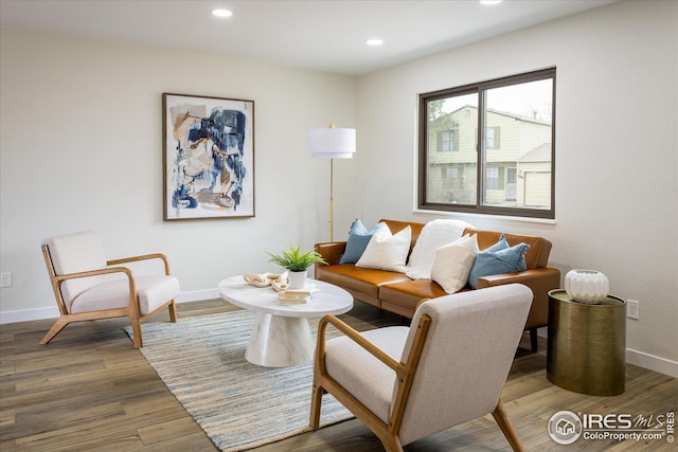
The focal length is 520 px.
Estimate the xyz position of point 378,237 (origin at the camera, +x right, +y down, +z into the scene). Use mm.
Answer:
(362, 106, 4719)

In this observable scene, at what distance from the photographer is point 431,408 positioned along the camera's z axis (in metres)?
2.04

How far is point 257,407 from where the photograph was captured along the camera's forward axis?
9.25 feet

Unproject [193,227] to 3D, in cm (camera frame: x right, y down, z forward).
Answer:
(-147, 1, 521)

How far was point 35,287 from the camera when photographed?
14.8 feet

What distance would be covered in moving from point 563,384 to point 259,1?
3.15m

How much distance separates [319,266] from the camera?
4836 mm

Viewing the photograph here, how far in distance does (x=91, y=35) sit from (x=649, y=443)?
16.0 feet

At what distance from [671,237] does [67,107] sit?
15.7ft

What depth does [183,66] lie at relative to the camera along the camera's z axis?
5.05 m

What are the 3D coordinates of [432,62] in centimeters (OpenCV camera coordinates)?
(91, -159, 504)

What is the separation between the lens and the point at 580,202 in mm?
3789

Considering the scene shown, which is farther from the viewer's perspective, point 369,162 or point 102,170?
point 369,162

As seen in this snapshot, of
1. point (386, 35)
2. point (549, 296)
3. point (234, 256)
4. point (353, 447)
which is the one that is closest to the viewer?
point (353, 447)

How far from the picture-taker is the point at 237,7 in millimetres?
3682

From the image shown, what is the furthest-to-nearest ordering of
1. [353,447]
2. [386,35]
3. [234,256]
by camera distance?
1. [234,256]
2. [386,35]
3. [353,447]

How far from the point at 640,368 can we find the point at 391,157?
314 centimetres

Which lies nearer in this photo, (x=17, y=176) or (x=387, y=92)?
(x=17, y=176)

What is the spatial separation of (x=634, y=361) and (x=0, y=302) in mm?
4950

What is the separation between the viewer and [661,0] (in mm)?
3252

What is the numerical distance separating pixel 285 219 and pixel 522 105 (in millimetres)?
2736

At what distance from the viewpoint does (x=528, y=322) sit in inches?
135
